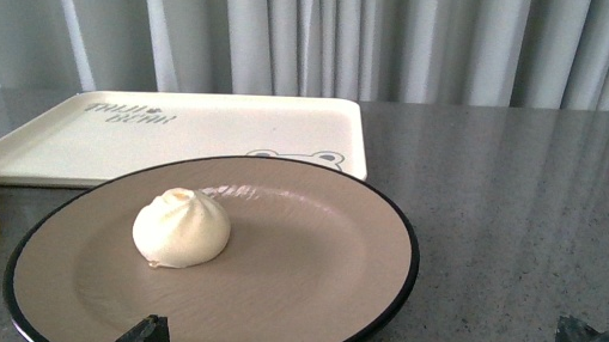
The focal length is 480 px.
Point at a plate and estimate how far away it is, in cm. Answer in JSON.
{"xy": [315, 270], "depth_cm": 29.1}
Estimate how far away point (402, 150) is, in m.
0.536
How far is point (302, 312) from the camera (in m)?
0.254
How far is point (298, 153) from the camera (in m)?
0.506
